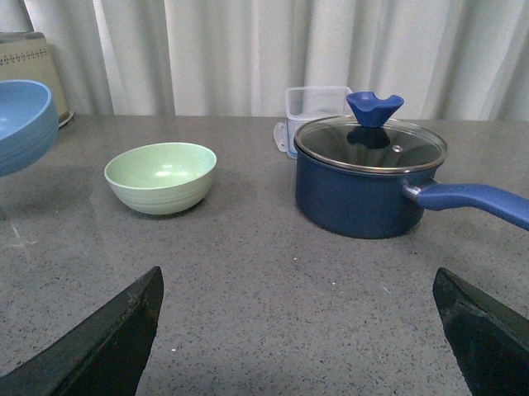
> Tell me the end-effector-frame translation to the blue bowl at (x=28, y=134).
24.6 cm left, then 3.5 cm down, then 24.0 cm forward
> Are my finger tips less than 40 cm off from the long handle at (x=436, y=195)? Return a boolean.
True
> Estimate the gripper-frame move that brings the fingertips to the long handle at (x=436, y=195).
14.5 cm right, then 7.3 cm down, then 18.2 cm forward
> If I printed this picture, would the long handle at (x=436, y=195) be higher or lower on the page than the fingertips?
Higher
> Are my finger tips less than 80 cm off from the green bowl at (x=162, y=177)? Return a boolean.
True
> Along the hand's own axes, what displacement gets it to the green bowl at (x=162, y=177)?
15.5 cm left, then 13.4 cm down, then 34.5 cm forward
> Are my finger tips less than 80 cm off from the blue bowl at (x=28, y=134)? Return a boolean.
True
